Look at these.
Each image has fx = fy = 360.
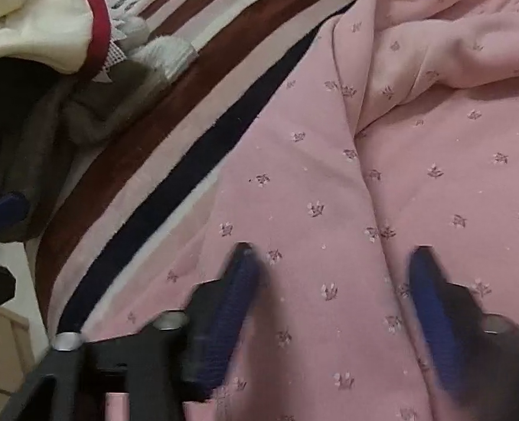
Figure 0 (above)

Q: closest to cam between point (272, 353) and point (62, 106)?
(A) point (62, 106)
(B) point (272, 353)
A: B
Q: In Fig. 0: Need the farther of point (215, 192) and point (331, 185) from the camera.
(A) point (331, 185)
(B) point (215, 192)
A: B
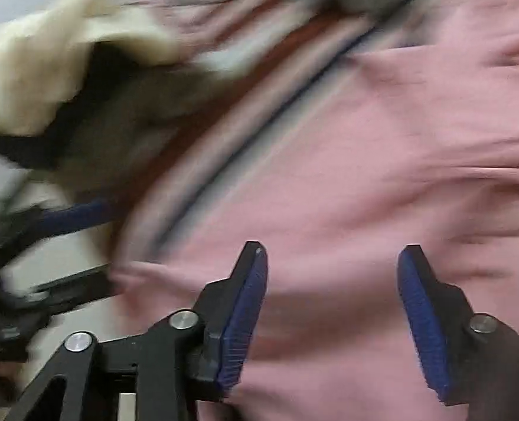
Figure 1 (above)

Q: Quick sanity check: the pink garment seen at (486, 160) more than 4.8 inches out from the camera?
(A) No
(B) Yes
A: B
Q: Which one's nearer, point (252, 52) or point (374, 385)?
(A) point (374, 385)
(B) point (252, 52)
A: A
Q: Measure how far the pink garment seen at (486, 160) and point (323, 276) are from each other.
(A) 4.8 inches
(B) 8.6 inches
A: A
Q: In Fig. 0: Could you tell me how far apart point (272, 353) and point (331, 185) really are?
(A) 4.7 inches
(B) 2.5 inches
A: B
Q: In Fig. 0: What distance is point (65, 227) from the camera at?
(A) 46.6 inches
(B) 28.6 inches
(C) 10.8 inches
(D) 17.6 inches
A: C
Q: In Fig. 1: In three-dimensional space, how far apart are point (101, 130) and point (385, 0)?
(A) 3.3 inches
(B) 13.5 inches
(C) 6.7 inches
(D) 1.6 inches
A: B
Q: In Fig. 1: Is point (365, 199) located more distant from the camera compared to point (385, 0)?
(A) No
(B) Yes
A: A
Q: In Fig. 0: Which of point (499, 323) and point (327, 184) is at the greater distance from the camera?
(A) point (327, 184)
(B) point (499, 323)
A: A
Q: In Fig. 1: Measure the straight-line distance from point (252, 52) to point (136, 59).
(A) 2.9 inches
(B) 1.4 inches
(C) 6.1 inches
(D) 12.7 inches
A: C
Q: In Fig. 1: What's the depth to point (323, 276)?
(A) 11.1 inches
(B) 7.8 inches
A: B
